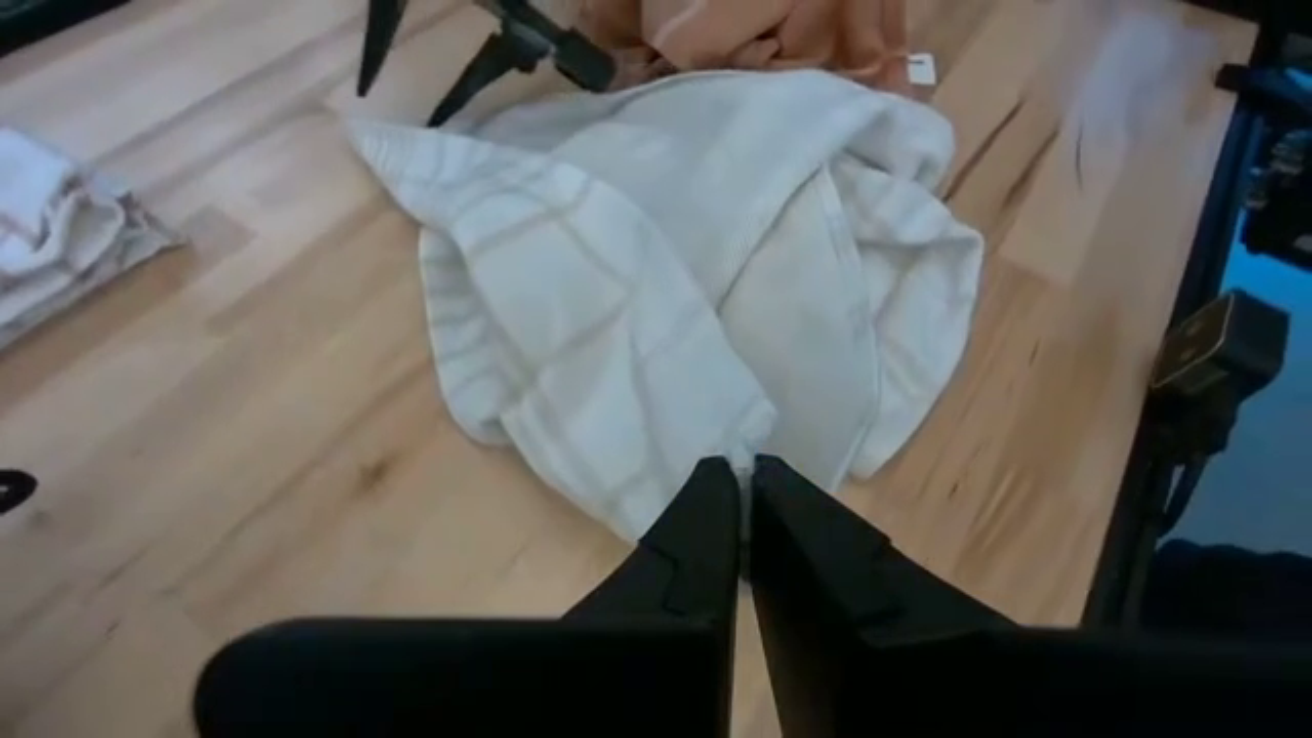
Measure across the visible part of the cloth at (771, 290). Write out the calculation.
True size ≈ 30.6 cm
Edge pixels: (433, 340), (981, 259)
Size in pixels = sqrt((981 - 433)^2 + (340 - 259)^2) = 554 px
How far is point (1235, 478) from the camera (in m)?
0.316
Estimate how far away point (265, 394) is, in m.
0.317
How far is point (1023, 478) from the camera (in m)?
0.312
